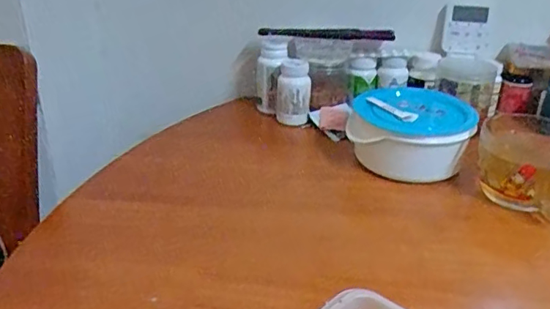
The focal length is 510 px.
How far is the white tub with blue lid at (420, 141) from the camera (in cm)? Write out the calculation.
Edges: (345, 129), (477, 129)
True size ≈ 17.3 cm
Size in the image = 477 - 345 = 132 px
Distance from the camera = focal length × true size / size in the image = 510 × 17.3 / 132 = 66.8 cm
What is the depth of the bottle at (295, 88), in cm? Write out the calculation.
Edges: (296, 58), (291, 126)
True size ≈ 10.3 cm
Size in the image = √((296 - 291)² + (126 - 58)²) = 68 px
Distance from the camera = focal length × true size / size in the image = 510 × 10.3 / 68 = 77.2 cm
